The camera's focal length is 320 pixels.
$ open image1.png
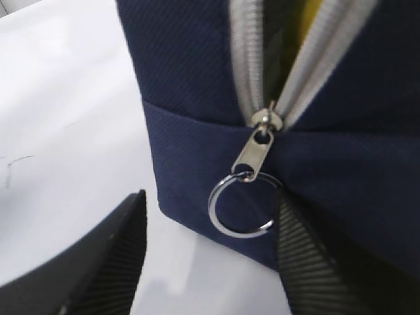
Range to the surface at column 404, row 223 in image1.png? About 10.5 cm.
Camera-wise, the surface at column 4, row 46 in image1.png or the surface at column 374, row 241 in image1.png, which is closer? The surface at column 374, row 241 in image1.png is the nearer one.
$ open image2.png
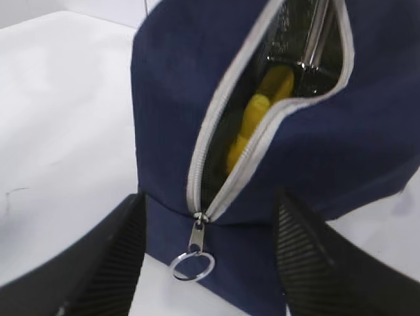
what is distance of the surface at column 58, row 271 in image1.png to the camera Maybe 7.2 cm.
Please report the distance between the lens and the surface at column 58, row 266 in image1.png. Close to 7.3 cm.
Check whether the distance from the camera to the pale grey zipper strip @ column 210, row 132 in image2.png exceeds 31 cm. No.
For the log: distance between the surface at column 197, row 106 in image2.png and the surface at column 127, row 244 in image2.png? I'd say 7.9 cm.
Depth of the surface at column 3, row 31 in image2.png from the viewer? Maybe 66.8 cm.
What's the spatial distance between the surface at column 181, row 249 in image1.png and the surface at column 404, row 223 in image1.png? It comes to 11.3 cm.
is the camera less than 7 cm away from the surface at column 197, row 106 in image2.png No.
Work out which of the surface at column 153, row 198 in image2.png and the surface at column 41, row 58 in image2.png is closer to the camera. Pretty sure it's the surface at column 153, row 198 in image2.png.
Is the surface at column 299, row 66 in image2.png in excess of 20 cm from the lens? Yes.
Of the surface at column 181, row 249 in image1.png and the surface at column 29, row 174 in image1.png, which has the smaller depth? The surface at column 181, row 249 in image1.png.
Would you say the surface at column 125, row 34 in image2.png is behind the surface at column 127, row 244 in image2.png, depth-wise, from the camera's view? Yes.
